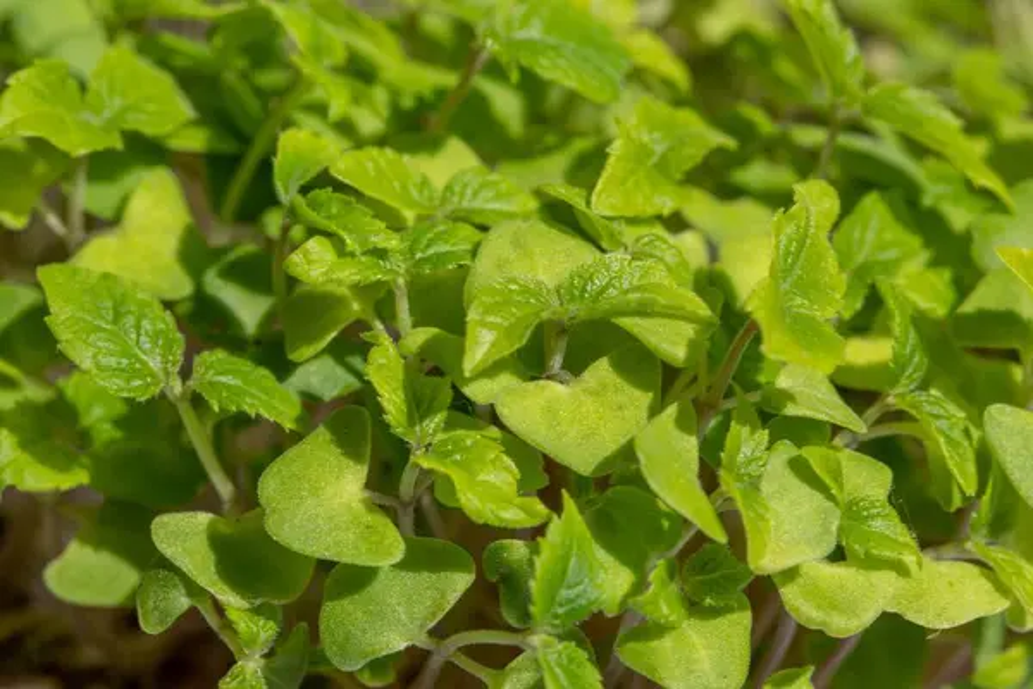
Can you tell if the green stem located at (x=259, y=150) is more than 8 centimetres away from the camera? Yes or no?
Yes.

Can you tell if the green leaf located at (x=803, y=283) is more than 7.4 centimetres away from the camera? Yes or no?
Yes.

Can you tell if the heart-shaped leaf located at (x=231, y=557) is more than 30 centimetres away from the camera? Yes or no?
No.

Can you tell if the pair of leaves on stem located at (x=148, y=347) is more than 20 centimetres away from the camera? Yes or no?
No.

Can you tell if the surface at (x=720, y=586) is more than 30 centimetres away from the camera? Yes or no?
No.

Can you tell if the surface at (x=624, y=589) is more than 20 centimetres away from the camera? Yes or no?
No.

